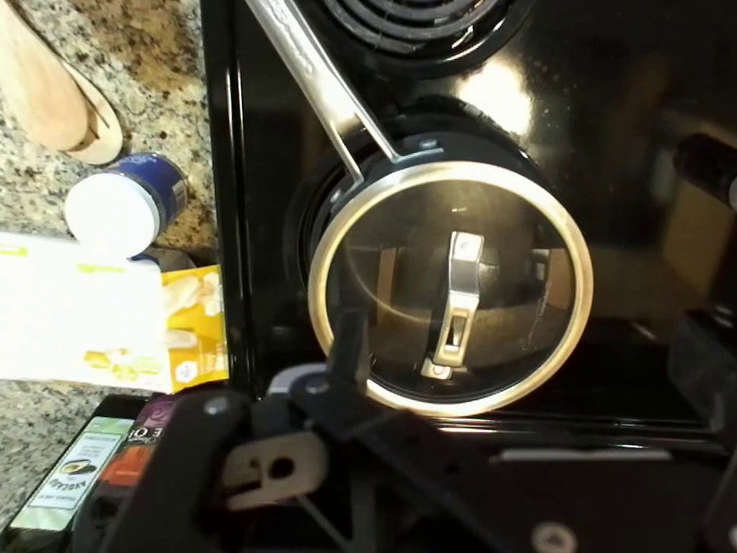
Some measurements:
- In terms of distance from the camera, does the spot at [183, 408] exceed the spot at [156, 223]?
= no
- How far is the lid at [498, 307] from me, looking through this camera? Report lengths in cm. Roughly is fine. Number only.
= 43
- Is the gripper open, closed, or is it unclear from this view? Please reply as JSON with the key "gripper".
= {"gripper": "unclear"}
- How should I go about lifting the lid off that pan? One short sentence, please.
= Grip the metal handle in the middle of the lid and lift it gently, taking care as the glass and metal may be hot.
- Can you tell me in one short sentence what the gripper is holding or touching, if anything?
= I can't see it holding anything, and although a dark part of it overlaps the pan's rim in view, I can't tell whether they touch.
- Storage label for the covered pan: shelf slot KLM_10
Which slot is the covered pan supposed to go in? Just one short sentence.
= The covered pan should go in shelf slot KLM_10.
